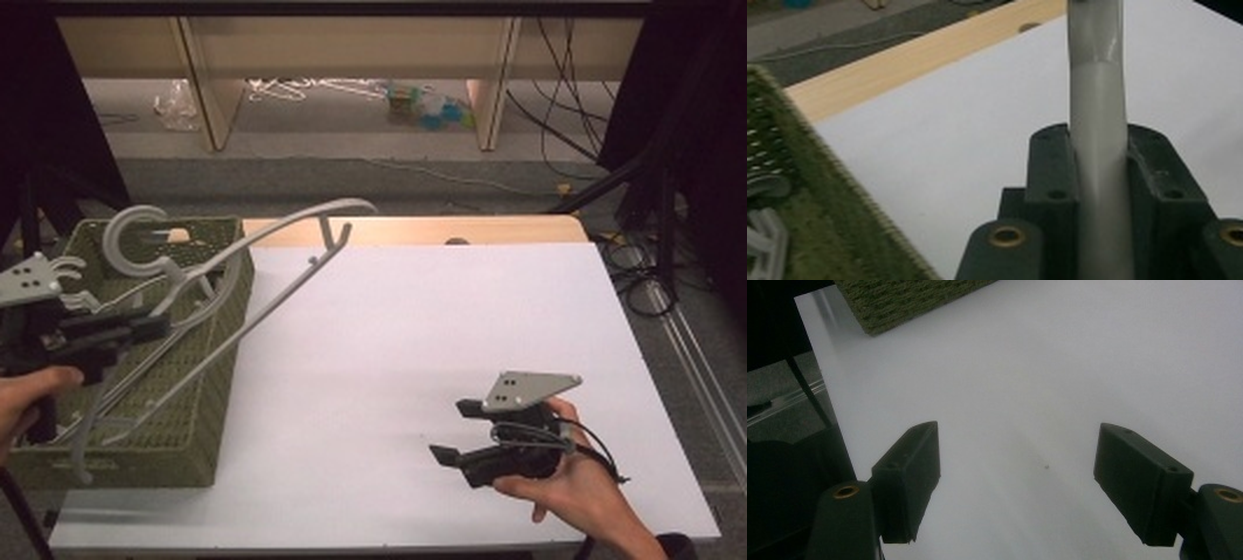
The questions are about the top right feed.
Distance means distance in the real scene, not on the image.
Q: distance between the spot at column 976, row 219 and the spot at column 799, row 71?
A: 1466 mm.
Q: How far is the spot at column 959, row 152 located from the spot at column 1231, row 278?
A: 419 mm.
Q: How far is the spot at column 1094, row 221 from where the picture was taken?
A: 91 mm.
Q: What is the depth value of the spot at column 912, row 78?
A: 583 mm.
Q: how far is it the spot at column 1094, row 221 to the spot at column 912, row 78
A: 514 mm.
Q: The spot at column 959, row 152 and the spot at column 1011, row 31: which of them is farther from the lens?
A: The spot at column 1011, row 31.
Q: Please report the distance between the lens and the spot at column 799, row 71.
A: 1694 mm.
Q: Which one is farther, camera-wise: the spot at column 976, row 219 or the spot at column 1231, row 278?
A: The spot at column 976, row 219.
